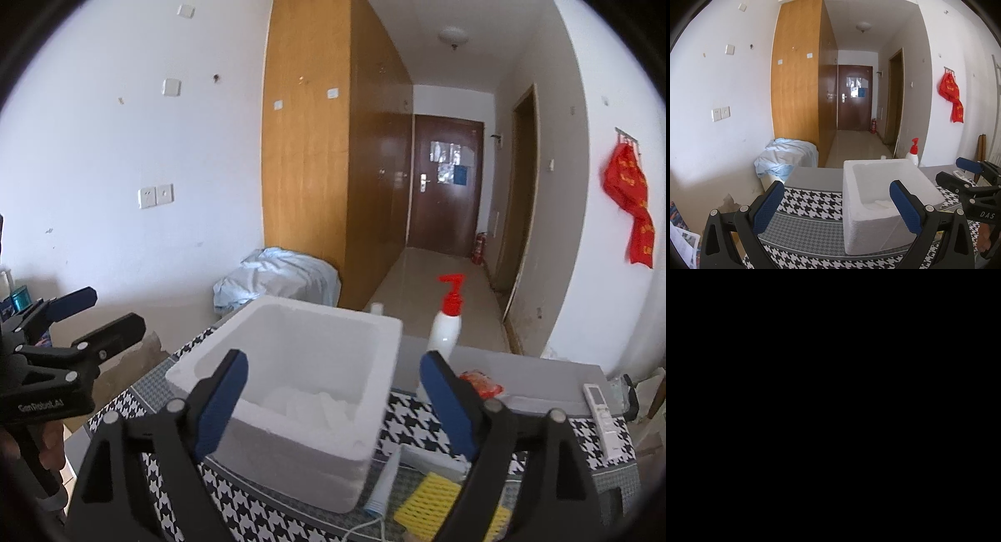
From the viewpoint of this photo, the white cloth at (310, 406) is 30.0 cm away.
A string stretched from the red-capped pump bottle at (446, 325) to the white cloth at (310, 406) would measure 20.4 cm.
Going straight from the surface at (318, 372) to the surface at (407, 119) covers 332.1 cm.
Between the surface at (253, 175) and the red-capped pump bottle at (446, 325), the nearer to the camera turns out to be the red-capped pump bottle at (446, 325).
